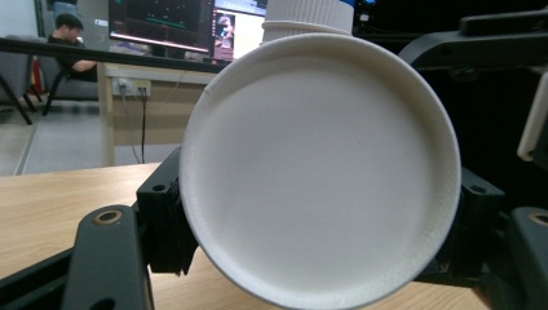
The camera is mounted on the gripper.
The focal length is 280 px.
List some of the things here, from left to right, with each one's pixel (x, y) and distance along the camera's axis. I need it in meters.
1. wooden desk: [40, 216]; 0.304 m
2. grey armchair: [57, 80]; 2.788 m
3. wooden desk: [175, 93]; 1.493 m
4. black computer monitor: [186, 25]; 1.765 m
5. black computer monitor: [237, 31]; 1.967 m

